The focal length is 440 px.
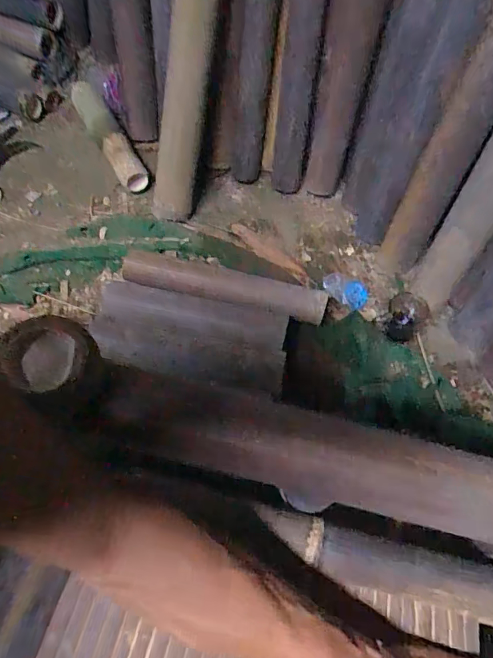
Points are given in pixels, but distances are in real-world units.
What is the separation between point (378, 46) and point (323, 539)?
2.139 ft

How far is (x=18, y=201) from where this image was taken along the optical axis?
944 millimetres

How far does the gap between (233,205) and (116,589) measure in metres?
0.87

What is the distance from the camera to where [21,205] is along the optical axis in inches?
37.03

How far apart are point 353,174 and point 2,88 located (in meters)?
0.83

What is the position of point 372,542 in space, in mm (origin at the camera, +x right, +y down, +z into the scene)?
(116, 197, 406)

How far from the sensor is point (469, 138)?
0.73m

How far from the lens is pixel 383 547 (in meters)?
0.40

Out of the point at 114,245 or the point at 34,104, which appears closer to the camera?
the point at 114,245

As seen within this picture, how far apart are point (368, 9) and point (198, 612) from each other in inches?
25.44

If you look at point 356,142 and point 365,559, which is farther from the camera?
point 356,142

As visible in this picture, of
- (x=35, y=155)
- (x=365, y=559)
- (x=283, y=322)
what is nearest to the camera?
(x=365, y=559)

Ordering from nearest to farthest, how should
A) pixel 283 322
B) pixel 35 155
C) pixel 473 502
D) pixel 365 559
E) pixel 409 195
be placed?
pixel 473 502 → pixel 365 559 → pixel 283 322 → pixel 409 195 → pixel 35 155

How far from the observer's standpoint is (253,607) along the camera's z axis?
0.984 feet

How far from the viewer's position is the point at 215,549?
0.30m

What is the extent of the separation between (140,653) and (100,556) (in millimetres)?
131

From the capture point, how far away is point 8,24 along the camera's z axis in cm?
107.9

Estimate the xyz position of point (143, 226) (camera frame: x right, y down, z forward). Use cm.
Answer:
(-21.6, -21.4, 92.3)

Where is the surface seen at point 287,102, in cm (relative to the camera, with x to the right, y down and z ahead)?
(7.6, -42.1, 82.0)

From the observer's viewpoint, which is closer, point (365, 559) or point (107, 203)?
point (365, 559)

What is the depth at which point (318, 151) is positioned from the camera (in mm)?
959

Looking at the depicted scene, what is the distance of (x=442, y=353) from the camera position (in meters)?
0.90

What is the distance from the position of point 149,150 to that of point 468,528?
992 mm
